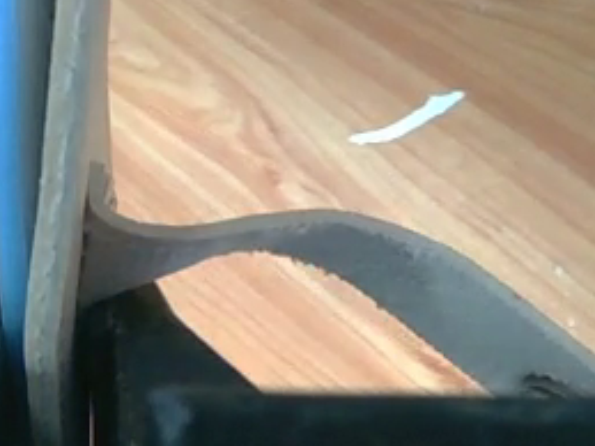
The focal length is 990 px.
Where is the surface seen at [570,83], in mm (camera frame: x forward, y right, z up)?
(244, 62, 33)

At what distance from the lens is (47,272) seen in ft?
0.315

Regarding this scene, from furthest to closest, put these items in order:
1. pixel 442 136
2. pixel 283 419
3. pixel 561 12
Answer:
pixel 442 136 → pixel 561 12 → pixel 283 419

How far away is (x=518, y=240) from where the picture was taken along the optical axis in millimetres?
258

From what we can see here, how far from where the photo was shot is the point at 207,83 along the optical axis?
0.297 meters

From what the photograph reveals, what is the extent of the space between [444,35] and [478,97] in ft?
0.059

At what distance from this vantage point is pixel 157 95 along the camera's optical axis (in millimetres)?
308

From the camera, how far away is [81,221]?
103 mm

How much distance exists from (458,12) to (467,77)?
0.053 ft

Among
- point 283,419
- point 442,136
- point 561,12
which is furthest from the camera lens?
point 442,136

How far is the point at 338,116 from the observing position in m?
0.277

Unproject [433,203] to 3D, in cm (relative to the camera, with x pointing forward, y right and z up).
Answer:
(26.7, 3.3, 0.6)

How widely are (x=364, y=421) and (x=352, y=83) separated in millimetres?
241

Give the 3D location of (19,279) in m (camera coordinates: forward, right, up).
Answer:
(0.097, -0.028, -0.006)

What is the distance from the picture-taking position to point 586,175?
9.69 inches

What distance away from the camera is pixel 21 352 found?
0.322ft

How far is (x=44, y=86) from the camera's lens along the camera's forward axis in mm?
96

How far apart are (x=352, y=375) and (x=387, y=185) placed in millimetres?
56

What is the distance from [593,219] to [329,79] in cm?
7.6

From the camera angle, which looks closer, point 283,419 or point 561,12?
point 283,419

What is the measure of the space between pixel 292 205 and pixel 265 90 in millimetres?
34
